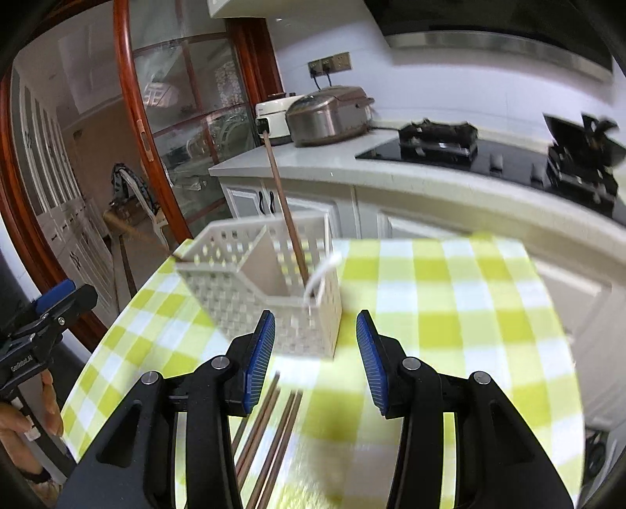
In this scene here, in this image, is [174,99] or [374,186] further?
[174,99]

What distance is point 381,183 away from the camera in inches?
18.79

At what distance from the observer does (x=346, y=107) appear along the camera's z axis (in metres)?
0.735

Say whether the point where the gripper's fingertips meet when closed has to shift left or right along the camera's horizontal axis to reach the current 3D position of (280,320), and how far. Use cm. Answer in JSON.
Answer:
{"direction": "left", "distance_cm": 3.4}

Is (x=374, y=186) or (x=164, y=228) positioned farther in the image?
(x=164, y=228)

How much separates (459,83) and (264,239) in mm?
947

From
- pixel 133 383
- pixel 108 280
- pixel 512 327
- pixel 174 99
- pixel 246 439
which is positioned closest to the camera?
pixel 246 439

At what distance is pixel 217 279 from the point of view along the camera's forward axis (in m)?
0.212

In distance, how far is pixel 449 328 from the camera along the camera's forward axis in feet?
0.848

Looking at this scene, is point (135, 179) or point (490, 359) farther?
point (135, 179)

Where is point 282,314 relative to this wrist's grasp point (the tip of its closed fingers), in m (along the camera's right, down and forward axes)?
(-0.031, 0.015, 0.091)

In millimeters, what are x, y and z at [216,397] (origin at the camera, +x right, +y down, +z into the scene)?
(-30, 42, 61)

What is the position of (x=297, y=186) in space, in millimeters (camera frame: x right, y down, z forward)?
(-51, -219, 708)

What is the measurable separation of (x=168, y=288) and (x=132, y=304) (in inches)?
4.39

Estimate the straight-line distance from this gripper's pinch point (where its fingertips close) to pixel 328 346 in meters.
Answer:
0.128

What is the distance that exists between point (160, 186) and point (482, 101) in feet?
4.690

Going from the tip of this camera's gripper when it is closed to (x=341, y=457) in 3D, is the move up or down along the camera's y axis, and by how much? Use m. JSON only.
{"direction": "down", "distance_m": 0.150}

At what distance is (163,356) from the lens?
30.2cm

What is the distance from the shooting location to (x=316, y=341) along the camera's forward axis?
0.787 feet

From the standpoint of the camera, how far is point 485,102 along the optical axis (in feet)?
1.915

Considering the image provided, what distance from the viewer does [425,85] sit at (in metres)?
0.704

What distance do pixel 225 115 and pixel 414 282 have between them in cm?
133.5

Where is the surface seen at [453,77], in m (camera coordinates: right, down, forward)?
(0.525, -0.687, 0.606)

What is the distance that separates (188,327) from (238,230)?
203 mm

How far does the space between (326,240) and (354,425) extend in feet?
0.616

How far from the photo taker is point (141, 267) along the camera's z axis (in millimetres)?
2187

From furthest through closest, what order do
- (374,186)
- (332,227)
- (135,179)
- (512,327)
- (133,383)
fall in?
(135,179) → (332,227) → (374,186) → (133,383) → (512,327)
